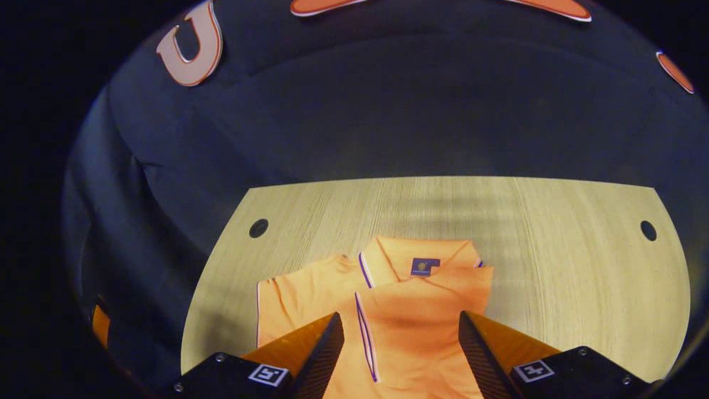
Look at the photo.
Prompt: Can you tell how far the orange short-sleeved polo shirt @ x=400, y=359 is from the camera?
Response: 20.8 centimeters

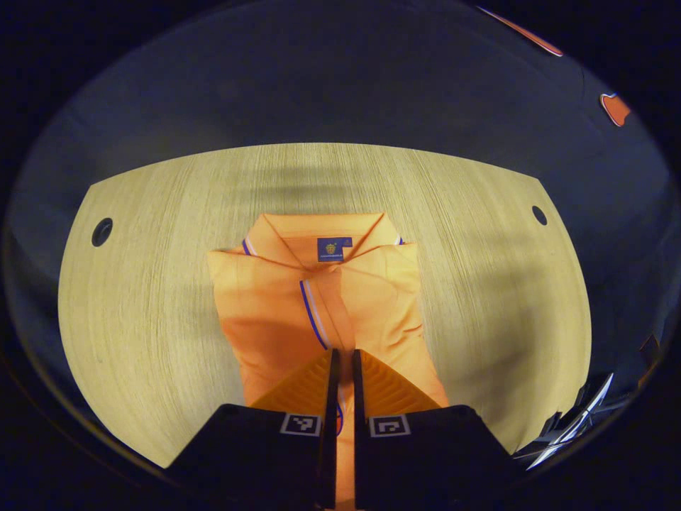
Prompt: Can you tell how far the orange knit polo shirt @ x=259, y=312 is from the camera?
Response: 23.8 centimeters

